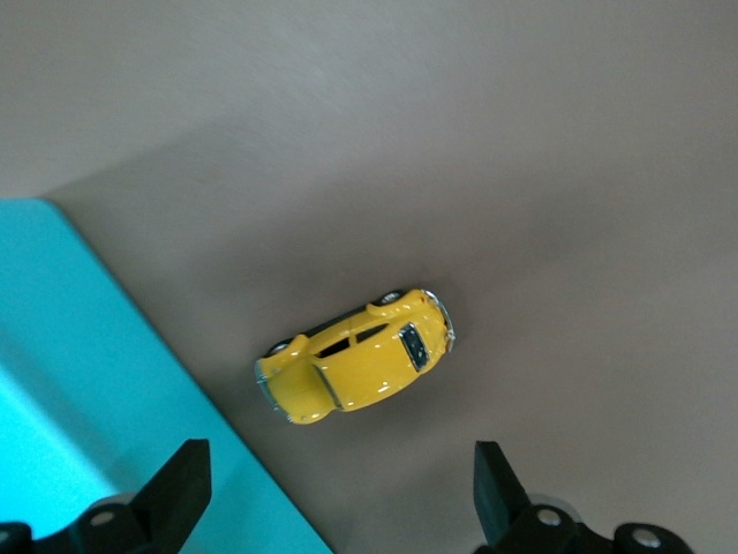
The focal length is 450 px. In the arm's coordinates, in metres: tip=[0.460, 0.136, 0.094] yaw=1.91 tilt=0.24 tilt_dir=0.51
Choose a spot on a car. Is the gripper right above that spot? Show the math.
Car: at (355, 361)
Where the gripper would land: (346, 364)
Offset right in the image ≈ 0.004 m
Offset up in the image ≈ 0.001 m
Image right, in the arm's axes = (cos(yaw), sin(yaw)) = (cos(1.91), sin(1.91)) = (-0.333, 0.943)
Image up, in the arm's axes = (-sin(yaw), cos(yaw)) = (-0.943, -0.333)
Move = offset right × image right + offset up × image up = 0.004 × (-0.333, 0.943) + 0.001 × (-0.943, -0.333) = (-0.002, 0.003) m
Goal = tip + move = (0.460, 0.136) + (-0.002, 0.003) = (0.458, 0.139) m
Distance to move = √((-0.002)² + 0.003²) = 0.004 m
Lined up (within 0.02 m)? 0.004 < 0.02, so yes
